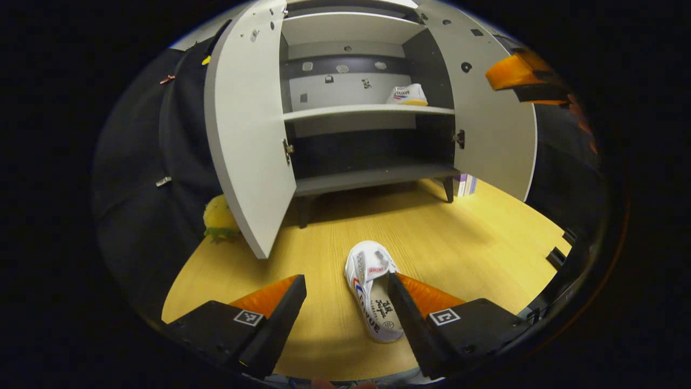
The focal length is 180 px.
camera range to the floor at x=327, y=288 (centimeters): 27.8
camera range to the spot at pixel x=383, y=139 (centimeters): 64.2
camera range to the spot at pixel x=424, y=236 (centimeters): 37.2
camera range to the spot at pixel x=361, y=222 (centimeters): 46.1
